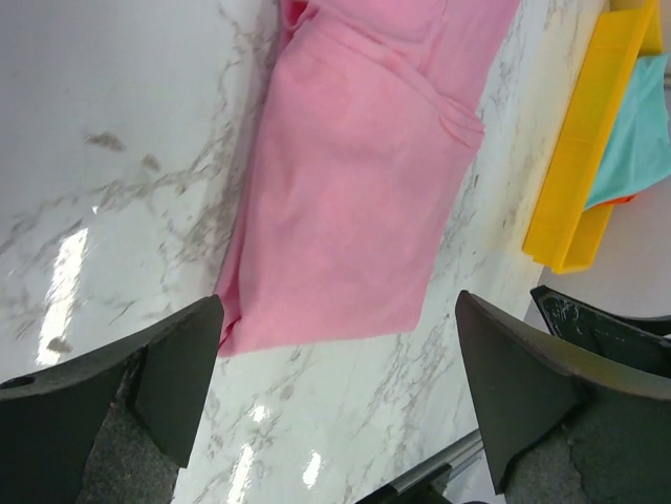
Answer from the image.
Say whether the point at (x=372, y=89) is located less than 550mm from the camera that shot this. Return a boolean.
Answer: true
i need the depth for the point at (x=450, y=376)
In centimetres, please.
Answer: It's 56.3cm away.
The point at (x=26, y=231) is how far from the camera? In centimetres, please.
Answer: Depth: 15.7cm.
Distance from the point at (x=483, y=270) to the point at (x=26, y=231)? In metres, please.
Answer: Around 0.483m.
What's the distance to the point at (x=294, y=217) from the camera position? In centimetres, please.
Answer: Maybe 22.5cm.
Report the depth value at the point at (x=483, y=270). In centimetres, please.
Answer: It's about 53.0cm away.
